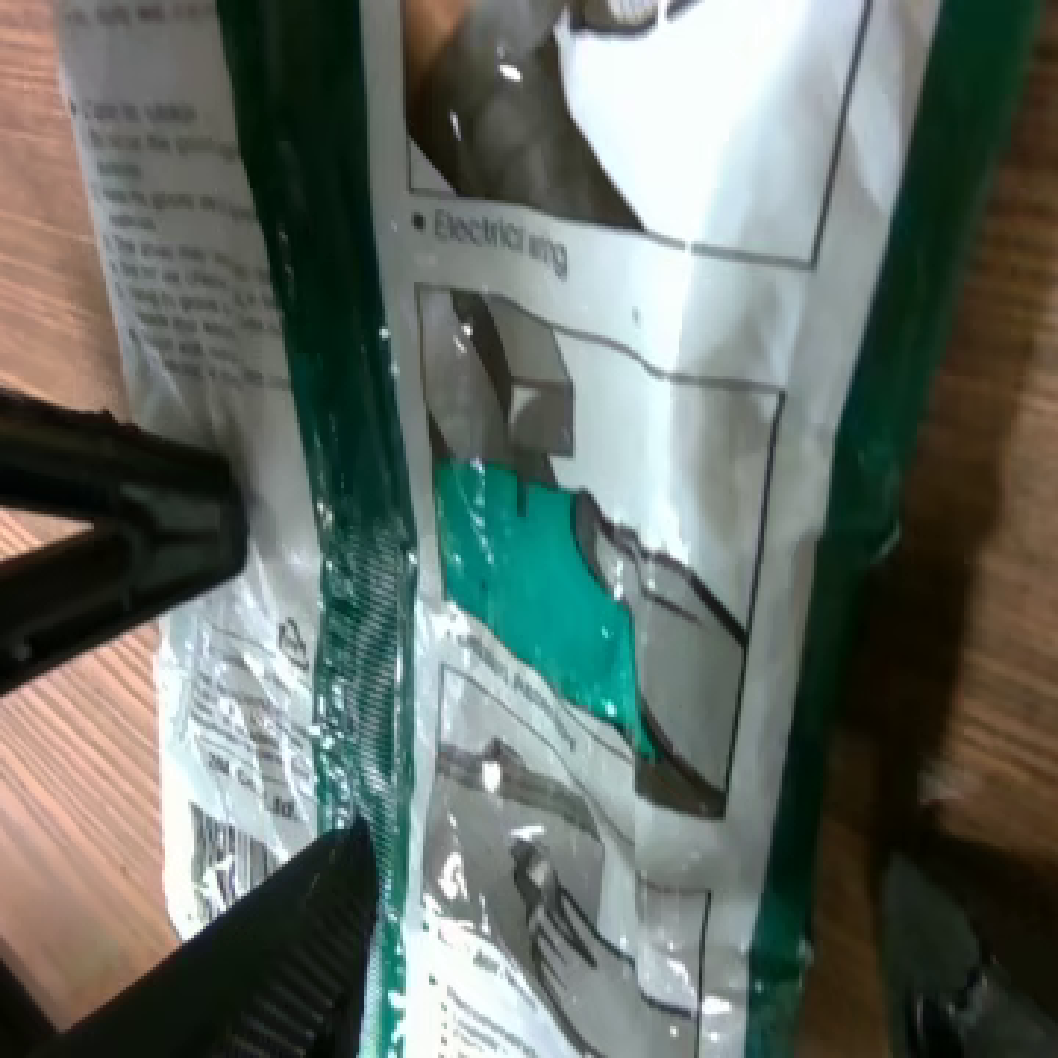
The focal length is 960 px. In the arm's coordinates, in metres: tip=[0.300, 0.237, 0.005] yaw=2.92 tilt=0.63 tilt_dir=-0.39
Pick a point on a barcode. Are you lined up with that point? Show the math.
Barcode: pixel (233, 862)
Where the gripper would land, going straight down: (623, 876)
Gap right in the picture ≈ -0.092 m
Gap up in the picture ≈ -0.046 m
Picture right, in the arm's axes = (cos(yaw), sin(yaw)) = (cos(2.92), sin(2.92)) = (-0.976, 0.220)
Picture up, in the arm's axes = (-sin(yaw), cos(yaw)) = (-0.220, -0.976)
Move = gap right × picture right + gap up × picture up = -0.092 × (-0.976, 0.220) + (-0.046) × (-0.220, -0.976) = (0.100, 0.025) m
Goal = tip + move = (0.300, 0.237) + (0.100, 0.025) = (0.400, 0.262) m
Length of the move = √(0.100² + 0.025²) = 0.103 m
Lined up (within 0.02 m)? 0.103 ≥ 0.02, so no
